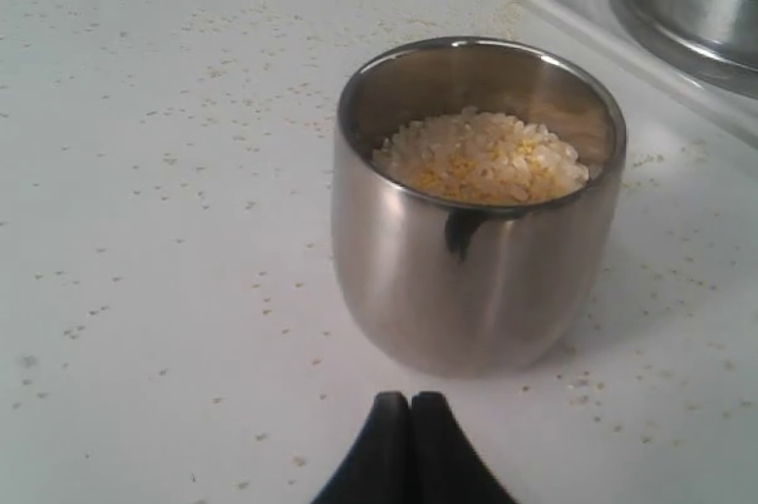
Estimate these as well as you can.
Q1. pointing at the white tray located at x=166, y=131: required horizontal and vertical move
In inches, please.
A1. Shift it 3.9 in to the left and 1.4 in up.

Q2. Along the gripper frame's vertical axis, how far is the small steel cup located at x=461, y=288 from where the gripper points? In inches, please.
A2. I'd say 0.6 in up.

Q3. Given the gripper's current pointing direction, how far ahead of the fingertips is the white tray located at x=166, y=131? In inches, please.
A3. 6.3 in from the fingertips.

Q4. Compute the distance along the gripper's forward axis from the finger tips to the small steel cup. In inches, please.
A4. Roughly 1.4 in.

